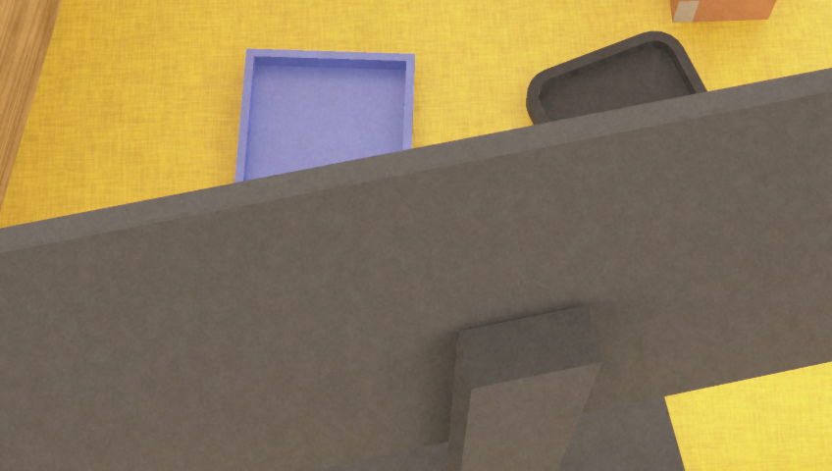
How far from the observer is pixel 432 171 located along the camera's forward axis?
0.446 meters

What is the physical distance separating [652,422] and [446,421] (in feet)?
0.563

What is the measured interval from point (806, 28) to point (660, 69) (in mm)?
104

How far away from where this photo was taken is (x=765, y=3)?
37.47 inches

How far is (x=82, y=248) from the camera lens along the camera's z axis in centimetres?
44.5

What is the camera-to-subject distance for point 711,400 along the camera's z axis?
877 mm

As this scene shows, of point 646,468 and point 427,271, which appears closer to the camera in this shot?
point 427,271

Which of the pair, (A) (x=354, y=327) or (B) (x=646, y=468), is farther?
(B) (x=646, y=468)

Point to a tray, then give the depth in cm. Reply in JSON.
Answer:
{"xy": [322, 109], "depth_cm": 94.5}

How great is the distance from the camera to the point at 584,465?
2.799ft

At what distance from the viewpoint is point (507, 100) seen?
3.120 ft

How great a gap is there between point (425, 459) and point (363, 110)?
23.5cm

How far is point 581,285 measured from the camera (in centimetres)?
58.3

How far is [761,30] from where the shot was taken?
3.182 feet

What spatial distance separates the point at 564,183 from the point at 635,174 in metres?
0.025

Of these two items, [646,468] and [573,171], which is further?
[646,468]

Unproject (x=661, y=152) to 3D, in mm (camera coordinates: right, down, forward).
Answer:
(80, -27, 472)

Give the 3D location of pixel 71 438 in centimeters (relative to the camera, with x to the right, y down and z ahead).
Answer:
(-14.9, 8.8, 63.1)
